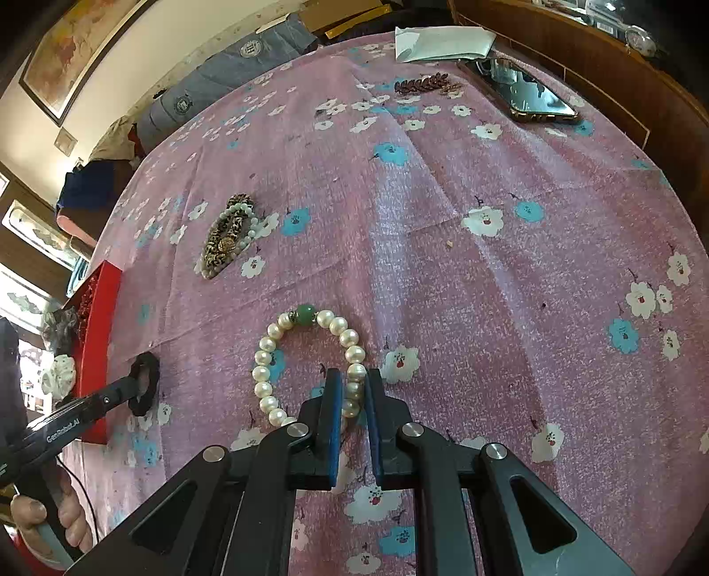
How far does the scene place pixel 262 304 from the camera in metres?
0.166

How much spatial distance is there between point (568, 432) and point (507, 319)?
65mm

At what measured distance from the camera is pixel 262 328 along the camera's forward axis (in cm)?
15.9

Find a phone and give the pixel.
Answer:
(519, 93)

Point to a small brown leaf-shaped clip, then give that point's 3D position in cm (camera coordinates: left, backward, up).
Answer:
(426, 84), at (-7.8, -20.4, 22.7)

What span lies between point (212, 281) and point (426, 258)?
0.157m

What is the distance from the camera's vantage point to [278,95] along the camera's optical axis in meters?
0.316

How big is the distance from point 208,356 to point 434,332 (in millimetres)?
145

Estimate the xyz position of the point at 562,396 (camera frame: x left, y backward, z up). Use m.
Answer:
(-0.098, -0.093, -0.042)

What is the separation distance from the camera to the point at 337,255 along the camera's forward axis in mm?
159

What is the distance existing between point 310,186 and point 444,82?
0.633ft

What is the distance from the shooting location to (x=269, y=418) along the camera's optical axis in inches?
5.17

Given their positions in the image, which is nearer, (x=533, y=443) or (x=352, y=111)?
(x=533, y=443)

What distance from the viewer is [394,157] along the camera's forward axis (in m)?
0.177

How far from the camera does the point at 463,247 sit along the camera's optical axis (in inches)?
5.35

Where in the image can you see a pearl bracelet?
(306, 355)

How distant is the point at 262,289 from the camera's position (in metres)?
0.171

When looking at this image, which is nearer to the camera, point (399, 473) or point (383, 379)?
point (399, 473)

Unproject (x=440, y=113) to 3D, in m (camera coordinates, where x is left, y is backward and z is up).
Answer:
(-0.079, -0.185, 0.168)

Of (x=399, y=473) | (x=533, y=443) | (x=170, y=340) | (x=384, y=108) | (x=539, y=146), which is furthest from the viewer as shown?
(x=384, y=108)
